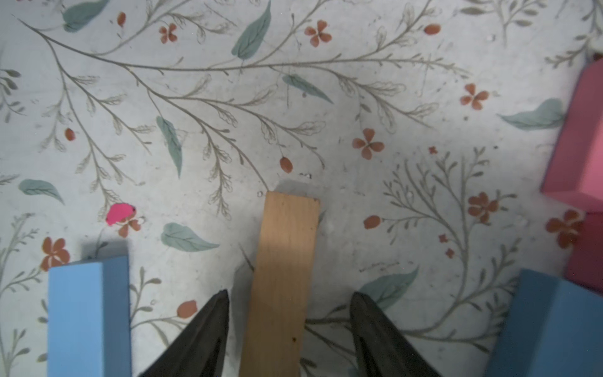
Q1. Find the gripper-frame vertical offset from the pointing axis to the plain tan wooden brick at (283, 255). I need it in meters.
A1. 0.024 m up

Q2. Give the horizontal offset in the image from the fingertips to the plain tan wooden brick at (283, 255). I need it in meters.
A2. 0.004 m to the left

Q3. For this image, determine the depth of the plain tan wooden brick at (283, 255). I need it in meters.
A3. About 0.088 m

